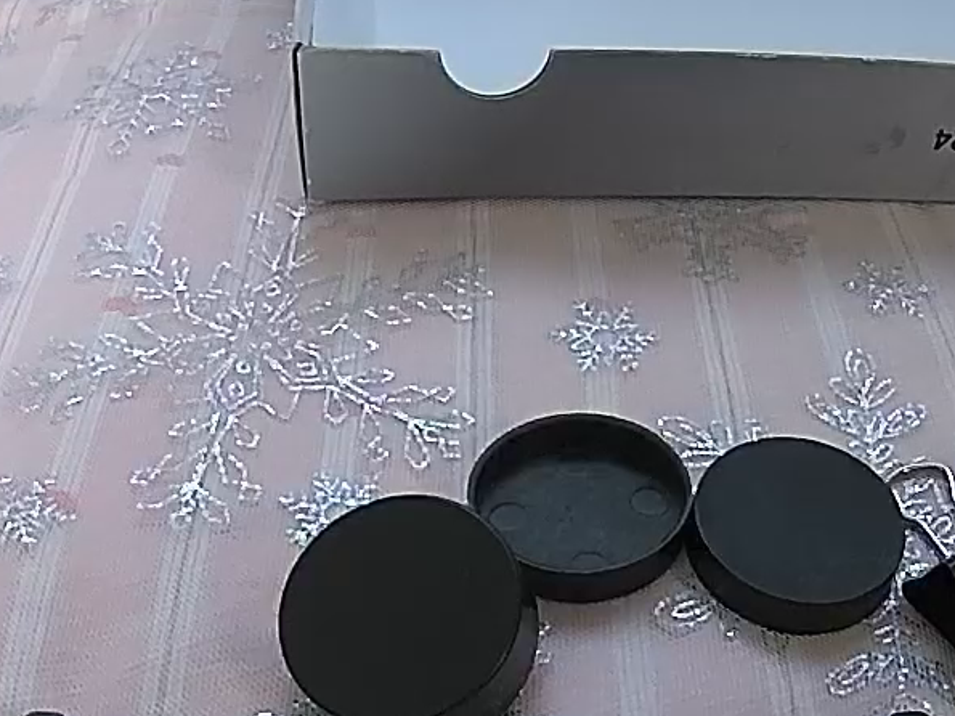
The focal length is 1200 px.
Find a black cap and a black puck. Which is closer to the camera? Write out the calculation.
Black cap: at (581, 508), depth ≈ 18.2 cm
Black puck: at (408, 628), depth ≈ 15.3 cm
Depths: 15.3 < 18.2
Closer: black puck
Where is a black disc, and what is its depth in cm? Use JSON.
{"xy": [798, 535], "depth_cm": 17.3}
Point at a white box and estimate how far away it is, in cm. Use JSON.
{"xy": [814, 154], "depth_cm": 23.4}
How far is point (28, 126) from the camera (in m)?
0.268
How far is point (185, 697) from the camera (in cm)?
16.1
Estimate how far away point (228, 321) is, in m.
0.217
